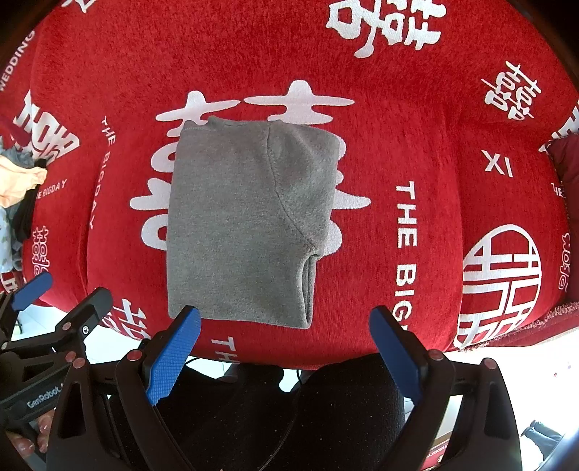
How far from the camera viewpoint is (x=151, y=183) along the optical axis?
1.115 feet

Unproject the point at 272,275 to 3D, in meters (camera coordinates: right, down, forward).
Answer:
(-0.015, 0.035, 0.266)

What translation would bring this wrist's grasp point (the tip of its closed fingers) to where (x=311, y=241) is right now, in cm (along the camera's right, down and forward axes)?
(2.8, -4.1, 11.4)

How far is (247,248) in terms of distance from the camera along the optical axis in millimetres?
264

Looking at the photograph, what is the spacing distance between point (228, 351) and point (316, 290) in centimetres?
18.2

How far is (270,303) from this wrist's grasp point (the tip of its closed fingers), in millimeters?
144

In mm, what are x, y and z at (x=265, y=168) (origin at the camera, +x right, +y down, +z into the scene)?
(-24, -96, 264)

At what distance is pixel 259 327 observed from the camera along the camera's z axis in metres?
0.316

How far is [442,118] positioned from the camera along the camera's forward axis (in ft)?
1.003

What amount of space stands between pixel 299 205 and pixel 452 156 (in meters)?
0.335

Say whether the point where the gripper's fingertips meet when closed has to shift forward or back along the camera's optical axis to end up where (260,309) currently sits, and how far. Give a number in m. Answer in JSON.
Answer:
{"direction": "forward", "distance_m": 0.140}

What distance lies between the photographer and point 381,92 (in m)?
0.313

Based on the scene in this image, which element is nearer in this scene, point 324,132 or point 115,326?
point 324,132

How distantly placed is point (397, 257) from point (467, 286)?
0.184 metres

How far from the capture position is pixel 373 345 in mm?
307

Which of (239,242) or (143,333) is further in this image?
(143,333)

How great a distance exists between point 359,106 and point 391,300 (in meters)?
0.327

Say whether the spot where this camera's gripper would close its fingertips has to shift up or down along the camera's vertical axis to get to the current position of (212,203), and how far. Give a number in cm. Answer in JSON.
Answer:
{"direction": "up", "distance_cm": 9.0}

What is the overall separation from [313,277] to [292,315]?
0.170ft

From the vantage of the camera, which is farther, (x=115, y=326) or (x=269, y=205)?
(x=115, y=326)

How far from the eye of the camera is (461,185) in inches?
12.20

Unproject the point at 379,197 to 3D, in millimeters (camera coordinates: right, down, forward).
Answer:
(138, -72, 302)

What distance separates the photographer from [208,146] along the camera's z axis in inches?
11.11

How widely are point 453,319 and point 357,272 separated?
8.69 inches

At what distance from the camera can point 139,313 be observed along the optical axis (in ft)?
1.119
